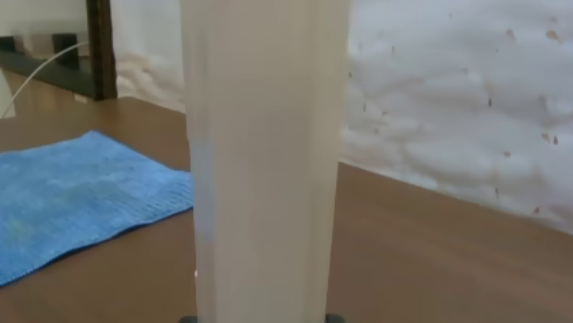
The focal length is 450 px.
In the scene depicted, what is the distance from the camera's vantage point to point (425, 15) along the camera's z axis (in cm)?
50.7

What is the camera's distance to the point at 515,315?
334 millimetres

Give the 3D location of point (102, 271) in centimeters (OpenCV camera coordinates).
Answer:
(-15.3, 9.2, 35.8)

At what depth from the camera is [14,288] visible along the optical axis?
0.333 metres

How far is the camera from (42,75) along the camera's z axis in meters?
1.285

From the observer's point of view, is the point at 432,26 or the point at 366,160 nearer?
the point at 432,26

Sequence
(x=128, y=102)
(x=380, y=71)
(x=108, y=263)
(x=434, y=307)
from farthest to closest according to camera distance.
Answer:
(x=128, y=102)
(x=380, y=71)
(x=108, y=263)
(x=434, y=307)

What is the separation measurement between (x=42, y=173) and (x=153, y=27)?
403 mm

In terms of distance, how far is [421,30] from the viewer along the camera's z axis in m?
0.513

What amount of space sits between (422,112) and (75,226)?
1.301ft

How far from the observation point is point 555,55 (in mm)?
437

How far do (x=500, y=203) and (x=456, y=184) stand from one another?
0.049m

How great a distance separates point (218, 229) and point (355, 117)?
533 millimetres

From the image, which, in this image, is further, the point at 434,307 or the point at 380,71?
the point at 380,71

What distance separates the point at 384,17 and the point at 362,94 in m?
0.094

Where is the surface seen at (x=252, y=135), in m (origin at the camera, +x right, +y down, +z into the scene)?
(-0.005, -0.004, 0.064)

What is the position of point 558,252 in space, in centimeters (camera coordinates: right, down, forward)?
(24.8, 8.4, 41.7)

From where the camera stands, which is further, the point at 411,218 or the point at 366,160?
the point at 366,160

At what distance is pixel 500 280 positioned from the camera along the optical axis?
0.375 metres

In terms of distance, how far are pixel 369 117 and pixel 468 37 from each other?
0.146 meters

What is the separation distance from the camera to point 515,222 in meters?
0.469

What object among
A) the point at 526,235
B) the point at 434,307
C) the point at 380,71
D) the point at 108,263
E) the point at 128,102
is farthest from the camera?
the point at 128,102

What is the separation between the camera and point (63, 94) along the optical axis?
1.219 m
